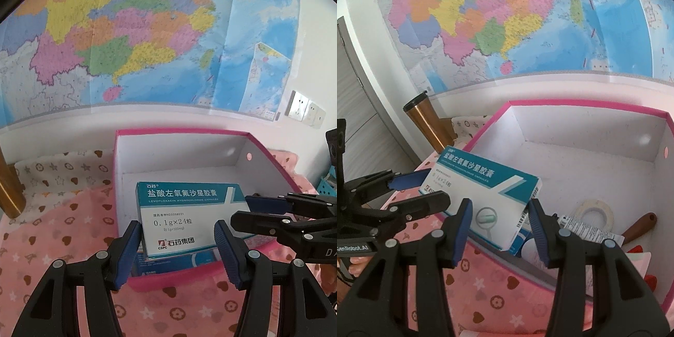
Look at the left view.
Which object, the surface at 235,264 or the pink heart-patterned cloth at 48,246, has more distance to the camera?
The pink heart-patterned cloth at 48,246

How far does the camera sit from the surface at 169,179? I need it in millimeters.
337mm

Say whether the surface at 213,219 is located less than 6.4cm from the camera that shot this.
No

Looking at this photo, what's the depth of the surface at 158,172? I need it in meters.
0.349m

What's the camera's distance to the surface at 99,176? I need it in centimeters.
32.9cm

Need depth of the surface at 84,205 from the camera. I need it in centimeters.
27.2cm

